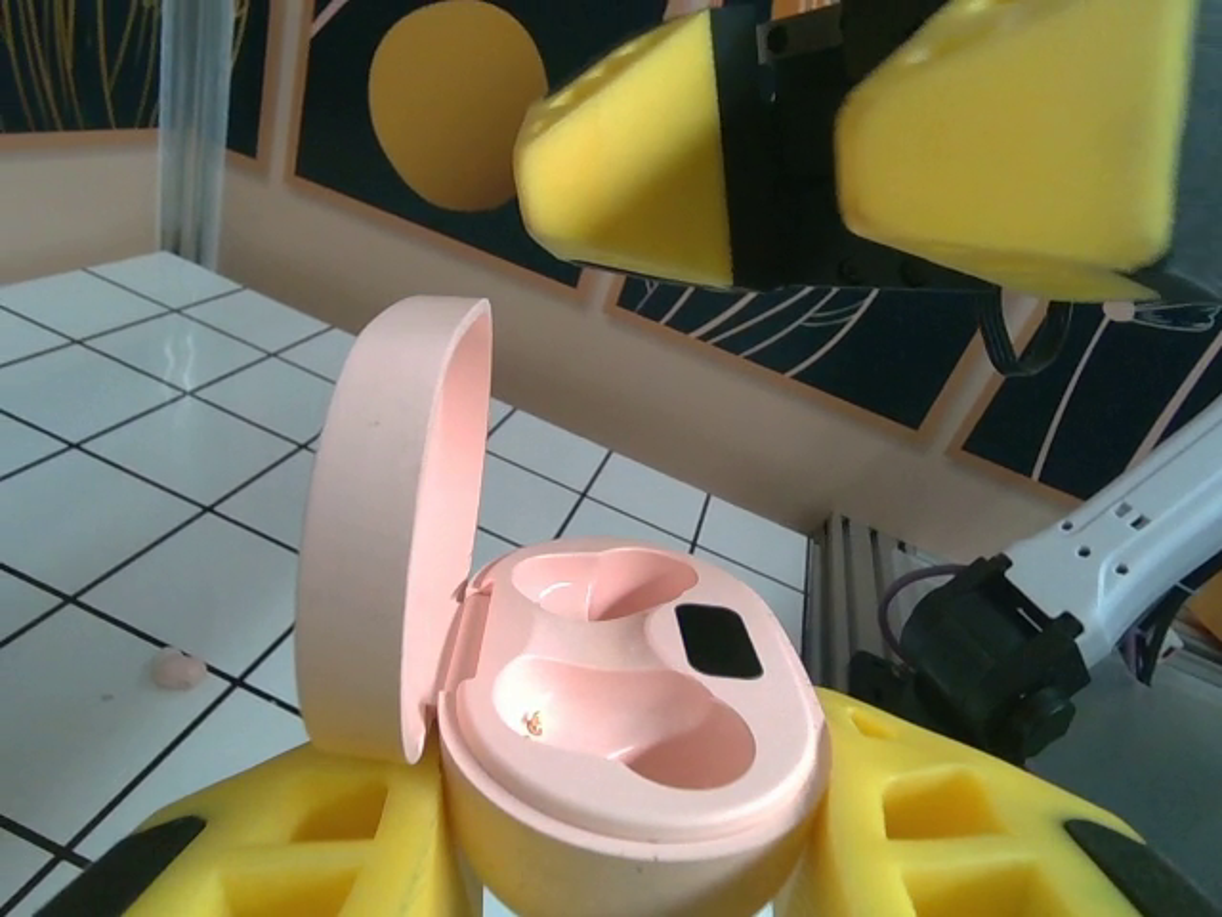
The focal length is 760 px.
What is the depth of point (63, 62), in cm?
60.6
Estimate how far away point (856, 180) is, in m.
0.087
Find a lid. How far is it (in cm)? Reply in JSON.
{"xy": [388, 539], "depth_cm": 6.0}
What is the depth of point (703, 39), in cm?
15.6
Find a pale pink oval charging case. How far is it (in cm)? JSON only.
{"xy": [617, 696], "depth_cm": 7.9}
